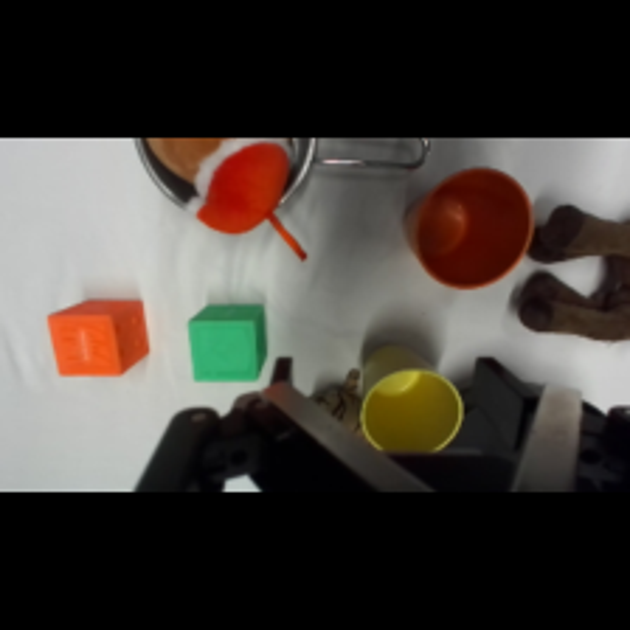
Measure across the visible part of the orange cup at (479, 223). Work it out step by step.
Physical span ≈ 9.7 cm
Endpoints: (423, 266), (522, 191)
Apparent span = √((522 − 423)² + (266 − 191)²) = 124 px
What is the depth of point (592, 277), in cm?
32.1
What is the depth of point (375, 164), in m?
0.27
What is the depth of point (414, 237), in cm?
24.2
